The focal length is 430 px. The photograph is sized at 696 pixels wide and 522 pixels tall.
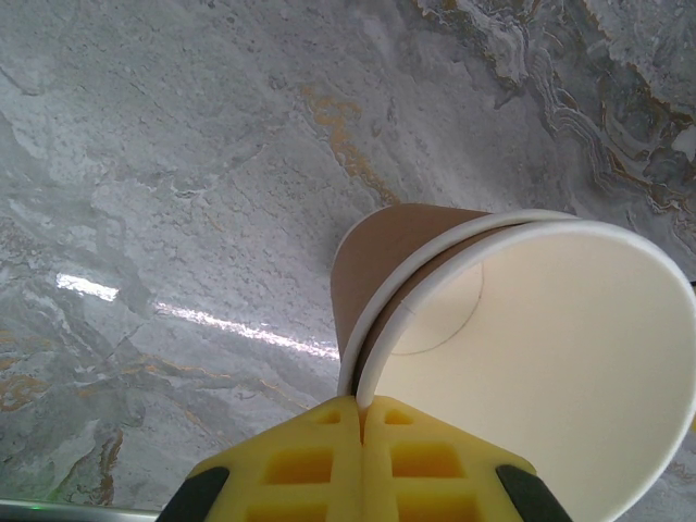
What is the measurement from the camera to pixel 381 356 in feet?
0.266

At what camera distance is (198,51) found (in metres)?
0.164

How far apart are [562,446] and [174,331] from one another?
159 mm

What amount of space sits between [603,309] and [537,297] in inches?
0.88

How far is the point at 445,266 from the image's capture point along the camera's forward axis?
8.0 cm

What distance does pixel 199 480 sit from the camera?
6.1 cm

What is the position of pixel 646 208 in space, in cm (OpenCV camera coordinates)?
(17.7, -3.2, 25.6)

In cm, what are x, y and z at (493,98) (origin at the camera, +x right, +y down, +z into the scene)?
(6.8, -7.9, 20.6)

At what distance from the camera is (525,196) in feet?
0.745

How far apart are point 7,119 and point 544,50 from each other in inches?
9.07

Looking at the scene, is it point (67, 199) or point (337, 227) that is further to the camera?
point (337, 227)

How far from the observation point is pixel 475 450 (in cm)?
6.7

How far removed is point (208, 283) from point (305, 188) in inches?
2.38

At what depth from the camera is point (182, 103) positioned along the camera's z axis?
6.58 inches

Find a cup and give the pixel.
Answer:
(544, 359)

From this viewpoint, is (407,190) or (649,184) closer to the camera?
(407,190)

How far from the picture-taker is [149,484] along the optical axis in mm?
210

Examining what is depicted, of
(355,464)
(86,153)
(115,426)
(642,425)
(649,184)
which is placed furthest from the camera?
(649,184)
